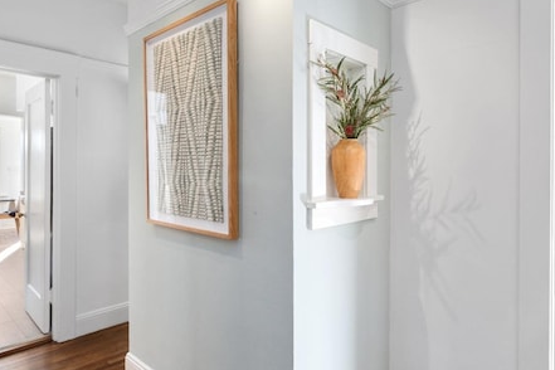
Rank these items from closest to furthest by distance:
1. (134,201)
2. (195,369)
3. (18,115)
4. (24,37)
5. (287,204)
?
1. (287,204)
2. (195,369)
3. (134,201)
4. (24,37)
5. (18,115)

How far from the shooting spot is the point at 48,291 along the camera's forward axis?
10.2ft

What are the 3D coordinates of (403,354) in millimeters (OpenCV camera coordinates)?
(653, 877, 1911)

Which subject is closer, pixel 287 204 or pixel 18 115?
pixel 287 204

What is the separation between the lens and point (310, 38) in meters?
1.50

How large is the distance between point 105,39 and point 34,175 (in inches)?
52.2

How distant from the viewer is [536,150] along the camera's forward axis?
4.91ft

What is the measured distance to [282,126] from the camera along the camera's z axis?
4.90 ft

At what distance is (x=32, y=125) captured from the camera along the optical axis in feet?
11.6

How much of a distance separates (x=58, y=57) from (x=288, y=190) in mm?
2497

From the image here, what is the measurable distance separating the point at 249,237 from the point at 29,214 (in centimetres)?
283

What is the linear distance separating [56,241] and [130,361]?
1250 mm

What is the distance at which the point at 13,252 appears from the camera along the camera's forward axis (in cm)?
643

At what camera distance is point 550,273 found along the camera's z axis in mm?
1471

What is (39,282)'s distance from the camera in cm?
325

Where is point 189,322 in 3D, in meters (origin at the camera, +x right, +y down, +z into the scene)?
(-0.44, 0.70, 1.93)

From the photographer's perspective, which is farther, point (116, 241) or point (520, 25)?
point (116, 241)

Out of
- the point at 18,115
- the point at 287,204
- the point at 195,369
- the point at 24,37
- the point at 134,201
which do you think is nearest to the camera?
the point at 287,204

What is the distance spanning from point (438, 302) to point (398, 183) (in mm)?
619

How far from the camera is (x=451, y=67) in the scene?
175cm

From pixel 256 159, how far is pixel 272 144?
11 centimetres

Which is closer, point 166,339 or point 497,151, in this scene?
point 497,151

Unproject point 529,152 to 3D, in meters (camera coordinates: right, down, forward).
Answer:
(1.04, -0.13, 1.52)
